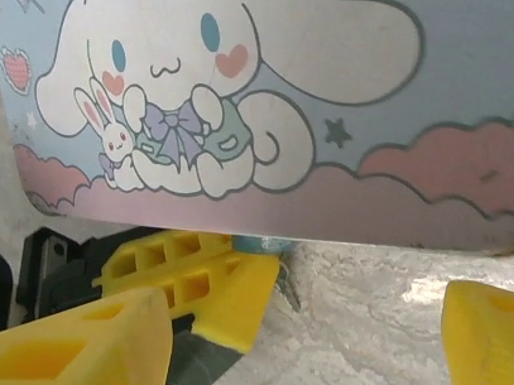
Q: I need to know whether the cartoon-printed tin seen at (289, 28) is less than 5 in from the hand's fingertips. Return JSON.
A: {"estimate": true}
